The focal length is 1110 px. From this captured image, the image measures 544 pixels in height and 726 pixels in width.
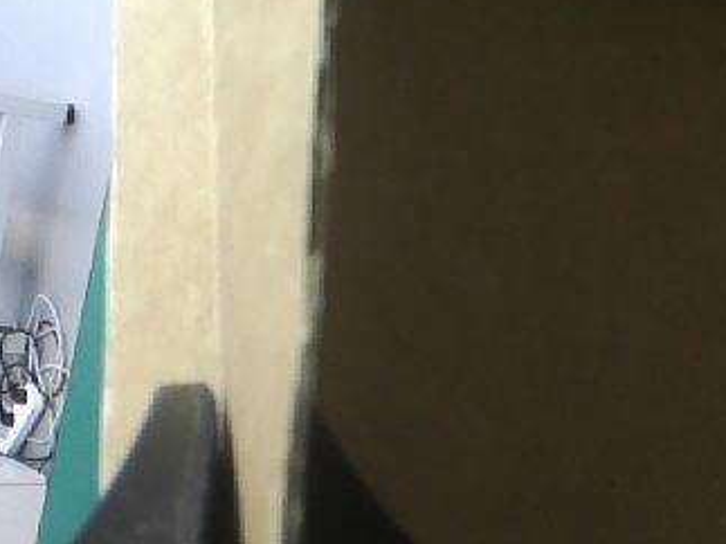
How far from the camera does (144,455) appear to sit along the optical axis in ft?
0.322

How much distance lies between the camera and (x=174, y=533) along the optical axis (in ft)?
0.283

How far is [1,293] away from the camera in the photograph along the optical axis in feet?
8.530

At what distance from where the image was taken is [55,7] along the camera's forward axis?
8.330 ft

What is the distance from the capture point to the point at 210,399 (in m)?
0.110

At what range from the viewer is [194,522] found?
8.8 cm

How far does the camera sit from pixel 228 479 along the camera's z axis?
0.103 metres

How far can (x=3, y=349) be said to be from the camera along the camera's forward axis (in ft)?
8.454
